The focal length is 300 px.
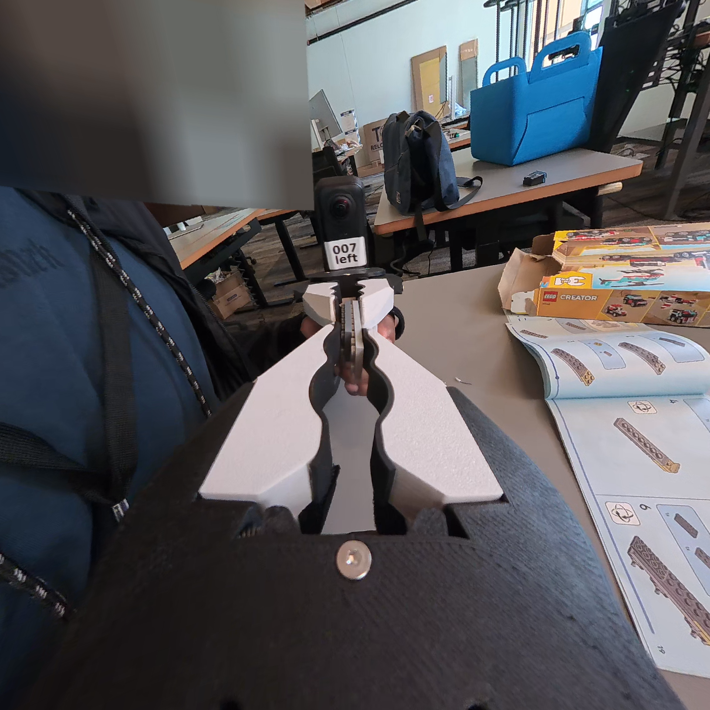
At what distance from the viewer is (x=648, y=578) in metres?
0.191

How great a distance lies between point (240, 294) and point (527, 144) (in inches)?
94.24

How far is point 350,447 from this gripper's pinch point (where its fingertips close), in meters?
0.209

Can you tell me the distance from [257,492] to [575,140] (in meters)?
1.544

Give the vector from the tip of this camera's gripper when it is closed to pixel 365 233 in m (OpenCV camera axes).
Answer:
(0.011, -0.102, 0.135)

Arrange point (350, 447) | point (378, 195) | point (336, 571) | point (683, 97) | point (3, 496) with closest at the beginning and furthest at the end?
point (336, 571)
point (3, 496)
point (350, 447)
point (683, 97)
point (378, 195)

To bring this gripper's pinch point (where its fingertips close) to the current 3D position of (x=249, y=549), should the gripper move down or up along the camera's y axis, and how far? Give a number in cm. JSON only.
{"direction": "down", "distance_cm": 4.8}

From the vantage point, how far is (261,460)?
7.1cm

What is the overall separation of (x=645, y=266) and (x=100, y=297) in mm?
552

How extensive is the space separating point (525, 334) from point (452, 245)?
1812 mm

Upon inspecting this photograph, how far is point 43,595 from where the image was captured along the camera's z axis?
0.126m

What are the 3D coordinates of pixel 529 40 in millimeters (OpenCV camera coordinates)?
(2734, -4937, 4670)

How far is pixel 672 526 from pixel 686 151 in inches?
107.70

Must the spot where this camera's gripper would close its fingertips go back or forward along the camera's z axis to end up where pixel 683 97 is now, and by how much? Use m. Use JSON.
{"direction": "forward", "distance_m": 2.203}

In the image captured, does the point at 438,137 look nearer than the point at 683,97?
Yes

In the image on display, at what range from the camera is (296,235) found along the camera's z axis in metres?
4.373

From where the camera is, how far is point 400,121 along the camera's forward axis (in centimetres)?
97.2

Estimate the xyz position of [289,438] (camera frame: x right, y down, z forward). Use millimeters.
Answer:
(-17, 21, 77)

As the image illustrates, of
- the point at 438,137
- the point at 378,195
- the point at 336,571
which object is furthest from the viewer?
the point at 378,195

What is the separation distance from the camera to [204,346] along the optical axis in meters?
0.321

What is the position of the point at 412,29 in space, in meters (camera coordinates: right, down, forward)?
(0.890, -5.077, 4.640)

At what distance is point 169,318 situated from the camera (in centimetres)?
24.7

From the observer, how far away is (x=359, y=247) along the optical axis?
0.294 m

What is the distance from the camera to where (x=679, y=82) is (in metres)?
1.747

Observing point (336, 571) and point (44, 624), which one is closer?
point (336, 571)

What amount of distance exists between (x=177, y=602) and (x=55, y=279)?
0.708 feet

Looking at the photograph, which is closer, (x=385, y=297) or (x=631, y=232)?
(x=385, y=297)
